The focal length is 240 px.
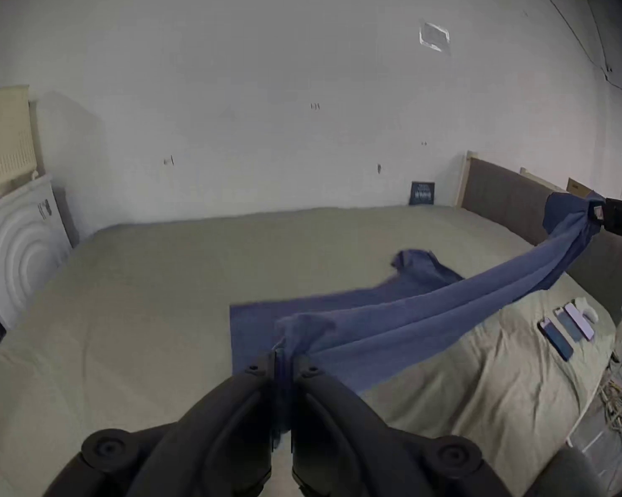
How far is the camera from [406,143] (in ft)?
3.586

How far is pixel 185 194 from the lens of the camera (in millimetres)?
934

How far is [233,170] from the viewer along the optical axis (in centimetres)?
95.0

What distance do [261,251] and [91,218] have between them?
95.1 centimetres

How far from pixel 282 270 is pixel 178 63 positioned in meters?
0.921

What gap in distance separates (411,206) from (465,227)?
1.054ft

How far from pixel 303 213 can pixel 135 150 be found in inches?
31.59

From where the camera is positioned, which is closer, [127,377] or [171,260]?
[127,377]

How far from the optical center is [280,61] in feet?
2.536

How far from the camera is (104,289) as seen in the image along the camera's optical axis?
477mm

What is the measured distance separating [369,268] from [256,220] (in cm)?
51.1

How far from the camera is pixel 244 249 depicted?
71.6 cm

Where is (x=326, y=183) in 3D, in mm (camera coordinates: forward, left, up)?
(1088, -78, 307)

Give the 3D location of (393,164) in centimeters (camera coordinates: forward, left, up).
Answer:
(112.8, -42.4, 42.8)

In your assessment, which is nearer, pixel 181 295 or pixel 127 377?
pixel 127 377

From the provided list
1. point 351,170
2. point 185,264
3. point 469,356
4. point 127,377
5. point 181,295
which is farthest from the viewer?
point 351,170

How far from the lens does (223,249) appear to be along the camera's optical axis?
2.328 feet

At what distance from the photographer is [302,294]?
0.536 m

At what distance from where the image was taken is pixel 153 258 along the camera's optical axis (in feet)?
2.068

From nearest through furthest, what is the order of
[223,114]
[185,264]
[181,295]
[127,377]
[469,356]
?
1. [127,377]
2. [469,356]
3. [181,295]
4. [185,264]
5. [223,114]

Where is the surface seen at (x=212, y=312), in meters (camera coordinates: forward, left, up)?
(0.461, 0.206, -0.137)

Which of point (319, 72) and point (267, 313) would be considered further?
point (319, 72)

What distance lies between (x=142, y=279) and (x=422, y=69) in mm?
1495
